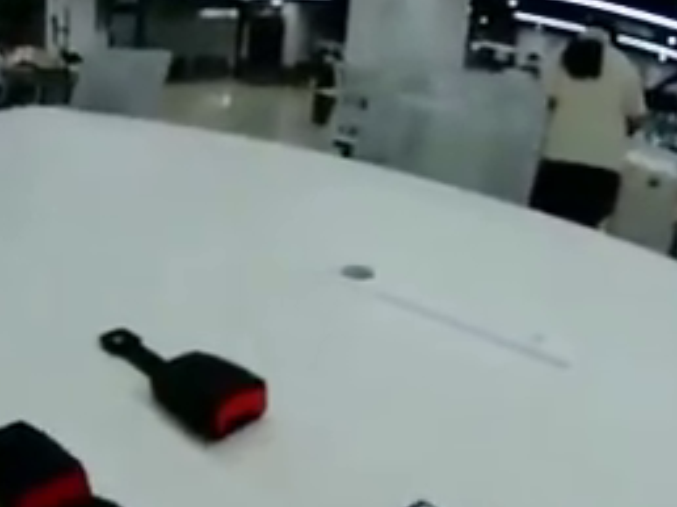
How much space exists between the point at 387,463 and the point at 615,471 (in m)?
0.186

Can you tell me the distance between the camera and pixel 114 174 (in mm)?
916

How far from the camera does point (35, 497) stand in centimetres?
22.4

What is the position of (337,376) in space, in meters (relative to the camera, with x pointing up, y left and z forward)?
(-0.096, 0.000, 0.429)

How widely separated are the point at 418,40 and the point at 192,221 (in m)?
5.422

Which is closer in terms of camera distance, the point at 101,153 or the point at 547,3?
the point at 101,153

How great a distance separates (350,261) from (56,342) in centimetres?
36.4

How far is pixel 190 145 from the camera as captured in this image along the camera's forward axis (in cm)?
123.0

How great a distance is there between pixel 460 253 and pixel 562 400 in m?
0.347

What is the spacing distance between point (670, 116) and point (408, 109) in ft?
14.917

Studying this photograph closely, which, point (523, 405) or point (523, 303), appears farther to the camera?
point (523, 303)

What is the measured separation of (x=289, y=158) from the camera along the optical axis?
1.200 m

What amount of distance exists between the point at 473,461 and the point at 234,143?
108.8 cm

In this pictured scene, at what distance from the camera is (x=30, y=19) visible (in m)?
5.534

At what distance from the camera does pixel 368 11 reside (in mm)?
5653

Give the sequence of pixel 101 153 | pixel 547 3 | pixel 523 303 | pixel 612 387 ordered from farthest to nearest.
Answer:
pixel 547 3 → pixel 101 153 → pixel 523 303 → pixel 612 387

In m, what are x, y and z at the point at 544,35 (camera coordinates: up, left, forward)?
(2.601, -2.561, 5.994)

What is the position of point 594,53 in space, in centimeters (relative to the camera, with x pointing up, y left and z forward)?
(97.6, -128.8, 239.3)

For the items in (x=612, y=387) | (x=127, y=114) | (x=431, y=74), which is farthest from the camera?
(x=127, y=114)

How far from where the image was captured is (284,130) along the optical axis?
543.5 cm

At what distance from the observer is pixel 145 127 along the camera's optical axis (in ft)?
4.696

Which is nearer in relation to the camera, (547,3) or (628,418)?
(628,418)

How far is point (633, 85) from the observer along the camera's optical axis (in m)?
2.381
